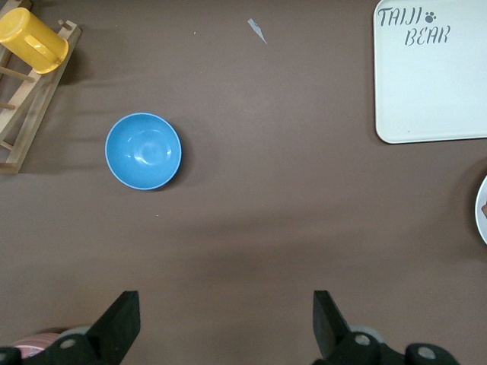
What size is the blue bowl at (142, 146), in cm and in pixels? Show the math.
Actual size: about 13.4 cm
Edge pixels: (115, 123), (170, 178)
Apparent size = sqrt((170 - 115)^2 + (178 - 123)^2) = 78 px
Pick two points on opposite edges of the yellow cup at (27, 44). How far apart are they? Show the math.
Actual size: about 6.5 cm
Edge pixels: (18, 56), (44, 24)
Apparent size = sqrt((44 - 18)^2 + (56 - 24)^2) = 41 px
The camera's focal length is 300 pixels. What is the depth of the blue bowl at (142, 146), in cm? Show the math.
Distance from the camera = focal length * actual size / apparent size = 300 * 13.4 / 78 = 51.5 cm
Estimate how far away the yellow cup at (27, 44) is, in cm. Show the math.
Distance from the camera = focal length * actual size / apparent size = 300 * 6.5 / 41 = 47.6 cm
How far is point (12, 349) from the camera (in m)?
0.10
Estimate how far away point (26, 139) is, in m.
0.55
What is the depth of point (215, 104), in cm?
55.2
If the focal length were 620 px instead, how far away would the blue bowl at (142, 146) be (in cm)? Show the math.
Distance from the camera = focal length * actual size / apparent size = 620 * 13.4 / 78 = 106.5 cm
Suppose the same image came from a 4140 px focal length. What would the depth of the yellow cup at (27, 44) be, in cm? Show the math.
Distance from the camera = focal length * actual size / apparent size = 4140 * 6.5 / 41 = 656.3 cm
